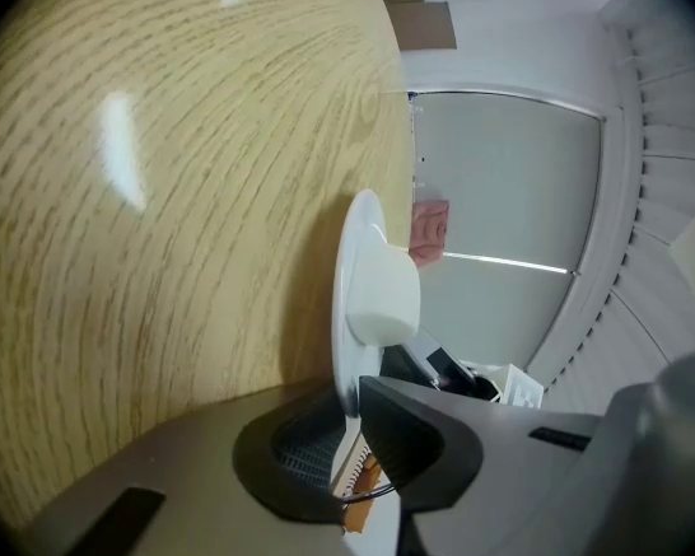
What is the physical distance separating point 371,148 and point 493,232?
211.0 centimetres

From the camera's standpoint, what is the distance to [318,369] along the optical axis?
0.123 metres

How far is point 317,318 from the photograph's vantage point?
10.5 centimetres

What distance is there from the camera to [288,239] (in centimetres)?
7.4

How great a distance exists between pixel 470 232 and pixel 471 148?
32.47 inches

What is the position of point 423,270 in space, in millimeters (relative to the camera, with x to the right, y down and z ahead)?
(882, -93, 2134)

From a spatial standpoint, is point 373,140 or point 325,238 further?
point 373,140

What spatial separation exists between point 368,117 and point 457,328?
2696 millimetres

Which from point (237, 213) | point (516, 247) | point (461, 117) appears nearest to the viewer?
point (237, 213)

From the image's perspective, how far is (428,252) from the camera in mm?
1804

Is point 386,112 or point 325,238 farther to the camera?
point 386,112

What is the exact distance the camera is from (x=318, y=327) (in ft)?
0.351

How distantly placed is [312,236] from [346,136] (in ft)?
0.224

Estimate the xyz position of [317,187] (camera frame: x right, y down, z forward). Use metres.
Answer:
(-0.014, -0.043, 0.086)

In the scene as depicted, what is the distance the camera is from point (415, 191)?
5.873ft

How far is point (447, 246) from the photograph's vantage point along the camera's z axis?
6.228 feet

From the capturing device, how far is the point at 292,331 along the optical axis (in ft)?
0.279

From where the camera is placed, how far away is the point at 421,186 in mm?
1740

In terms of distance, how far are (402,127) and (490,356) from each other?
3123 millimetres

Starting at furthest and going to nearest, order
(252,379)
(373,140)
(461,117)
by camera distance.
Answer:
(461,117) → (373,140) → (252,379)

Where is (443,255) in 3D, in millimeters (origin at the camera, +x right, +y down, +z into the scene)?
(1052, -258, 1952)

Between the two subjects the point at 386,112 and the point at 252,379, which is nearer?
the point at 252,379
